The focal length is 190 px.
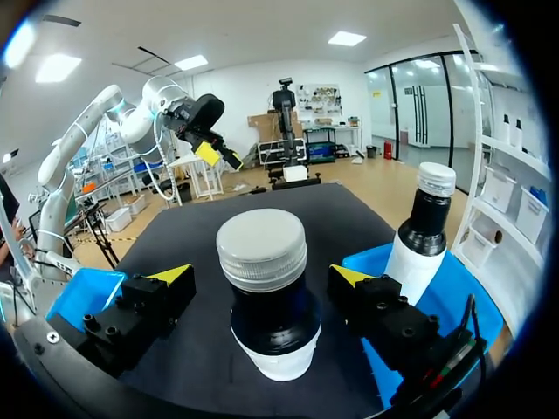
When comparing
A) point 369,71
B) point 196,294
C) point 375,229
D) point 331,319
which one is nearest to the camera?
point 331,319

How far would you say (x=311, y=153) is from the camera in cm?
380.9

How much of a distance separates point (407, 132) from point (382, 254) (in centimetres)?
417.3

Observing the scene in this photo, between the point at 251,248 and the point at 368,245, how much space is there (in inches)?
13.17

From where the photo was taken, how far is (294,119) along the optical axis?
3.259 m

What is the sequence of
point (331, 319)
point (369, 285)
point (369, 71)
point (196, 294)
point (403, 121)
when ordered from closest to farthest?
1. point (369, 285)
2. point (331, 319)
3. point (196, 294)
4. point (403, 121)
5. point (369, 71)

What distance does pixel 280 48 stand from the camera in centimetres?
272.1

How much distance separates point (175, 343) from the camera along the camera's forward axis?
181 millimetres

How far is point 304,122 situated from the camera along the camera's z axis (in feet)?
12.982

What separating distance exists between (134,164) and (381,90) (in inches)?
247.38

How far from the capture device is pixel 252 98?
3.631m

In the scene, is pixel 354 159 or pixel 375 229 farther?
pixel 354 159

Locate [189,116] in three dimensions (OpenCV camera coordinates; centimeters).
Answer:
(-16.1, -17.9, 32.2)

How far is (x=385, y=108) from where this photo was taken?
3301 millimetres

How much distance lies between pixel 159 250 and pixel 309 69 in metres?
4.592

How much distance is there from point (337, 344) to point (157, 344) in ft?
0.824

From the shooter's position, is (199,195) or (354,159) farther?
(354,159)

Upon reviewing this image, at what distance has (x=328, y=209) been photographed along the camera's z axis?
0.485 metres

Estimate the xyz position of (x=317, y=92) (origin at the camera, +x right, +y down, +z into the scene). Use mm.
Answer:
(1137, -2629, 3655)

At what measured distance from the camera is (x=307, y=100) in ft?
12.270

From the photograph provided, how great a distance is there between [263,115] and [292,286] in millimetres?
3944

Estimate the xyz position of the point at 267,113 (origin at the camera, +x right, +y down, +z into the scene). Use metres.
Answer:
(-0.028, -2.010, 3.734)
